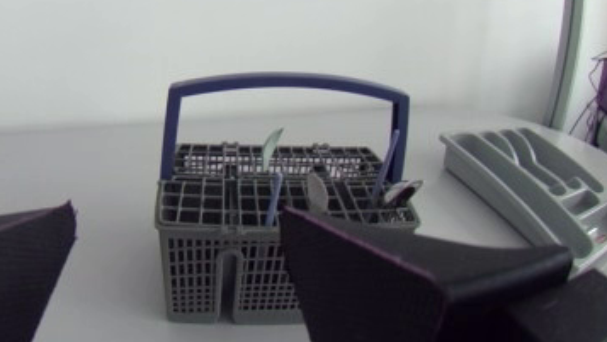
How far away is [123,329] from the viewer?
0.310 m

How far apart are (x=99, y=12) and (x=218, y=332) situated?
0.591 m

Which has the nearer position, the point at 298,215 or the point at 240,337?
the point at 298,215

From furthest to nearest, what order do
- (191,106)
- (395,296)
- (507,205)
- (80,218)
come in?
1. (191,106)
2. (507,205)
3. (80,218)
4. (395,296)

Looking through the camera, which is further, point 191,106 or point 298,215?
point 191,106

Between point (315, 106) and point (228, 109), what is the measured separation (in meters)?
0.205

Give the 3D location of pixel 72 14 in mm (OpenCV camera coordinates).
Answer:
(-414, -285, 569)

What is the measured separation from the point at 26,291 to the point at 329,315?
0.219ft

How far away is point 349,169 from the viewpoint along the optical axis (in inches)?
15.44

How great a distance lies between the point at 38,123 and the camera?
0.636 m

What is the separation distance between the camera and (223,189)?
0.322m

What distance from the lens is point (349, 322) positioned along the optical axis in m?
0.072

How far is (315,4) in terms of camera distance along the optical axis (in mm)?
762

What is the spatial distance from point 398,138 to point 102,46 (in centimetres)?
57.4

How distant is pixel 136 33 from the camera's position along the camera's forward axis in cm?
64.0

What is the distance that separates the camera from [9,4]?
0.502m

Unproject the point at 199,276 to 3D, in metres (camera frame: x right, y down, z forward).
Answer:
(-0.083, 0.091, 0.310)

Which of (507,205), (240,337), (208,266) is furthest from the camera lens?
(507,205)

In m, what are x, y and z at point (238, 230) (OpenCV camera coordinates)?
(-0.046, 0.044, 0.281)

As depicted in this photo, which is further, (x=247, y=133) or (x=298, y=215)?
(x=247, y=133)

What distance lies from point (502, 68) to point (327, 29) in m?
0.684

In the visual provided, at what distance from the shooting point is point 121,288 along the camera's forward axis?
35.2 cm

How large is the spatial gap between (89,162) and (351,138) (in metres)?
0.490
